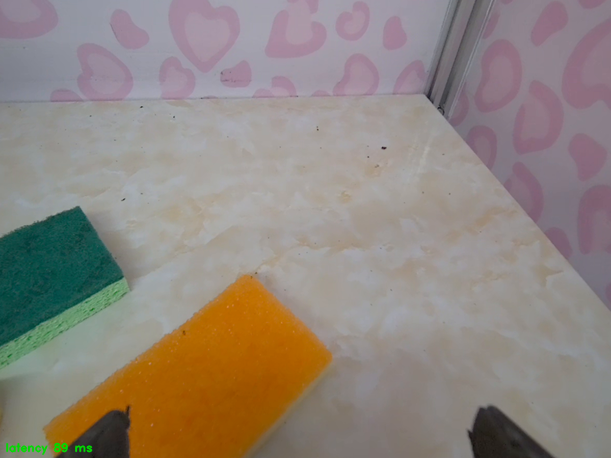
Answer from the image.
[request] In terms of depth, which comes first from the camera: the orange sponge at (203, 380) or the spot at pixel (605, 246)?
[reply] The orange sponge at (203, 380).
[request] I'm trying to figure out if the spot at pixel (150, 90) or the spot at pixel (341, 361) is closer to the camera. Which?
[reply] The spot at pixel (341, 361).
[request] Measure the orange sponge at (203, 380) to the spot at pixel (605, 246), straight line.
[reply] Approx. 33.3 centimetres.
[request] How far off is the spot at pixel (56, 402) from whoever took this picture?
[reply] Approx. 17.3 centimetres.
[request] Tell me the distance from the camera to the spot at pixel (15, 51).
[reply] Approx. 35.6 centimetres.
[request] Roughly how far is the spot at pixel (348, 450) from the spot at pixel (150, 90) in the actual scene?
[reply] Approx. 40.3 centimetres.
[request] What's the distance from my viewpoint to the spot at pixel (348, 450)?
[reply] Approx. 16.9 centimetres.
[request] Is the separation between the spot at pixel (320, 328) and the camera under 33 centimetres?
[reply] Yes.
